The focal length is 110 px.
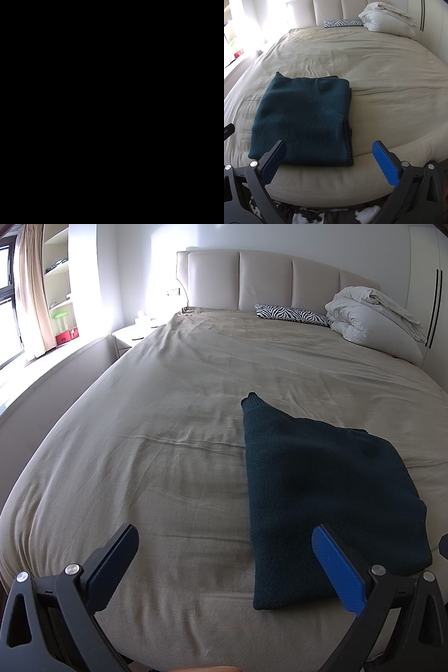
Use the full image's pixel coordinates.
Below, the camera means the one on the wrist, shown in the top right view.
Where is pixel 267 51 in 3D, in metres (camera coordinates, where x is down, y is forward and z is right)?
(-0.531, 0.681, -0.591)

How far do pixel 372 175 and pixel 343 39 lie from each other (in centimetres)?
83.8

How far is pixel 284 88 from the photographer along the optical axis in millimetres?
273

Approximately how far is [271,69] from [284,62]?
0.081 metres

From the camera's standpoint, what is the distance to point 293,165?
19.8 centimetres

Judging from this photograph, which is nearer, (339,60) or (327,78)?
(327,78)

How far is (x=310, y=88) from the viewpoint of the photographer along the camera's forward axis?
0.274m

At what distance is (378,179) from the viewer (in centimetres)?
17.2

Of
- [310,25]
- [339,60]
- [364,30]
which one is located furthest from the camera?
[310,25]

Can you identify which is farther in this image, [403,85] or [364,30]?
[364,30]

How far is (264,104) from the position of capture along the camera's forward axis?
22.6cm

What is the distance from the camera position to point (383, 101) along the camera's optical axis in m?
0.292

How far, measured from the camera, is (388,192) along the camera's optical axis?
15.1 cm

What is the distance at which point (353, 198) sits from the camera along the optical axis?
153mm

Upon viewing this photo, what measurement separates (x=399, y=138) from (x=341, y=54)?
45.6 centimetres

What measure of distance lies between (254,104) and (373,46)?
721 millimetres

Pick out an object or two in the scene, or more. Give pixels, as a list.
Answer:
- black-and-white cloth (325, 215)

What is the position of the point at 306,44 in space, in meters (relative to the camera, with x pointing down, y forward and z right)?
(-0.490, 0.638, -0.208)
